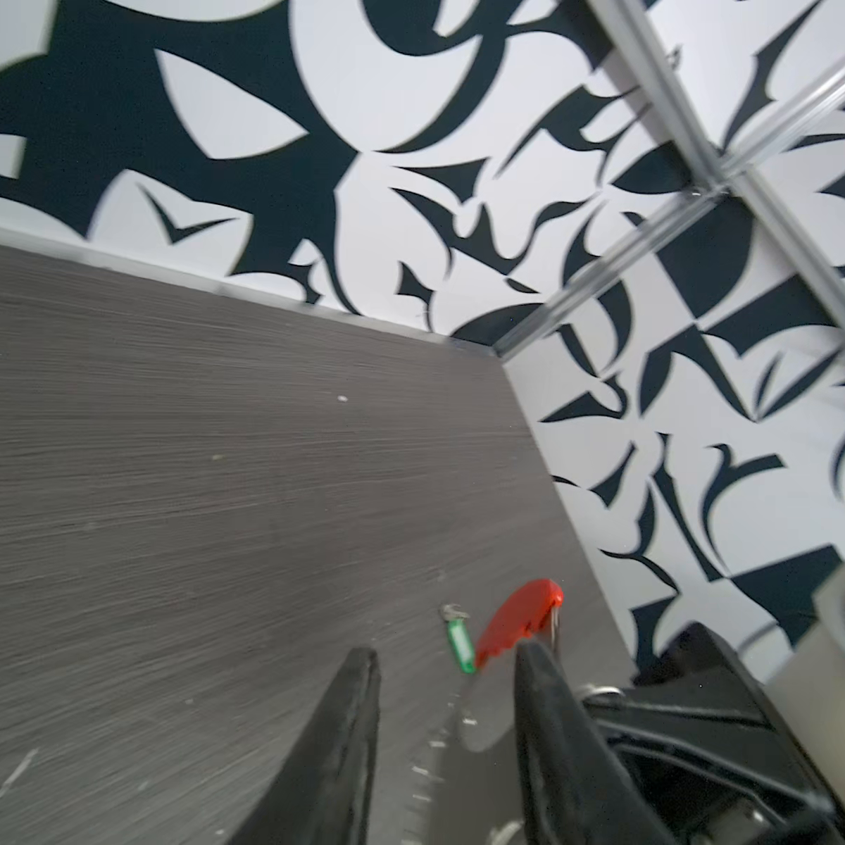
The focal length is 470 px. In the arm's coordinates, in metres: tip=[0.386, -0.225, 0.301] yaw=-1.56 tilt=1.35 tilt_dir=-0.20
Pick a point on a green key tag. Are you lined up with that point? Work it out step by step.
Green key tag: at (460, 646)
Where the gripper would land if it went straight down: (68, 825)
Offset right in the image: about 0.281 m
Offset up in the image: about 0.151 m
Image right, in the arm's axes = (cos(yaw), sin(yaw)) = (cos(-1.56), sin(-1.56)) = (0.011, -1.000)
Image up, in the arm's axes = (-sin(yaw), cos(yaw)) = (1.000, 0.011)
Move = offset right * image right + offset up * image up = 0.281 * (0.011, -1.000) + 0.151 * (1.000, 0.011) = (0.154, -0.279) m
New position = tip + move = (0.386, -0.225) + (0.154, -0.279) = (0.540, -0.504) m
Distance to move = sqrt(0.154^2 + (-0.279)^2) = 0.319 m
Lined up (within 0.02 m)? 0.319 >= 0.02, so no
